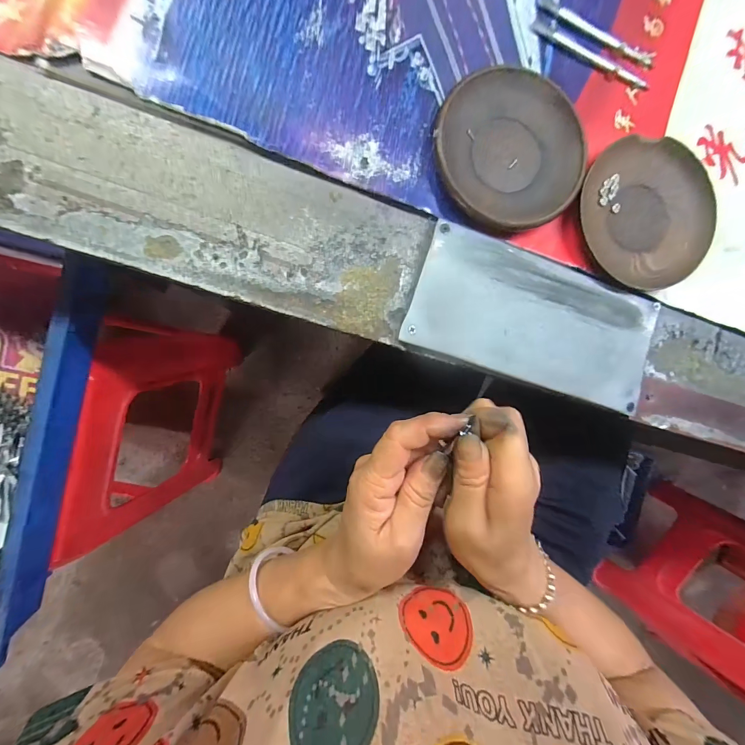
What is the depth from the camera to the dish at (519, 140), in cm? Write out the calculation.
Opposite edges: (509, 66), (509, 233)
Real span parallel to the image plane ≈ 12.5 cm
Span in the image = 233 − 66 = 167 px
Focal length ≈ 340 px
Distance from the camera = focal length × real span ÷ span in the image = 340 × 12.5 ÷ 167 = 25.4 cm
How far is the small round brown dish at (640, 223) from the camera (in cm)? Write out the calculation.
Opposite edges: (642, 136), (642, 292)
Real span parallel to the image plane ≈ 12.5 cm
Span in the image = 292 − 136 = 156 px
Distance from the camera = focal length × real span ÷ span in the image = 340 × 12.5 ÷ 156 = 27.2 cm
